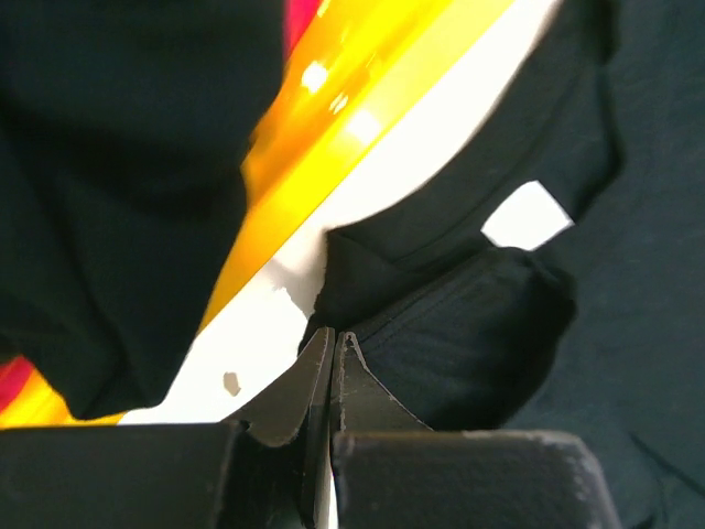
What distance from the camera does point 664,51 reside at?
0.174 m

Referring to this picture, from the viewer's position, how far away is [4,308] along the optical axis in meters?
0.075

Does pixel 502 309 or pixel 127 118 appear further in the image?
pixel 502 309

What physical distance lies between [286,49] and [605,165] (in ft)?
0.536

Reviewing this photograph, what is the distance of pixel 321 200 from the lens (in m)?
0.107

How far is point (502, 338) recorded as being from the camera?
20.5 centimetres

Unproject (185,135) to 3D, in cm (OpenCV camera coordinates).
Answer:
(-3.0, -2.3, 7.4)

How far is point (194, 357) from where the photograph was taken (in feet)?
0.594

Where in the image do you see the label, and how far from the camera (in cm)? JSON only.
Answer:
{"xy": [528, 215], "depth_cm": 18.7}

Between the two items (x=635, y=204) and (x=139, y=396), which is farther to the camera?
(x=635, y=204)

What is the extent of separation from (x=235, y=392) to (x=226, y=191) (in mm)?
126

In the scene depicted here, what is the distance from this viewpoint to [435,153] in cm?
16.8

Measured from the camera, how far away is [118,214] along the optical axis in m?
0.076

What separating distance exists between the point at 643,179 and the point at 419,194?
110 mm

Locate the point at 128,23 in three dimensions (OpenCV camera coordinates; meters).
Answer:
(-0.038, -0.040, 0.070)

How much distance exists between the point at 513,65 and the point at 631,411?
203 millimetres

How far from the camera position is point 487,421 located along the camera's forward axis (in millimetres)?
221

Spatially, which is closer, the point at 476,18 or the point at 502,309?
the point at 476,18
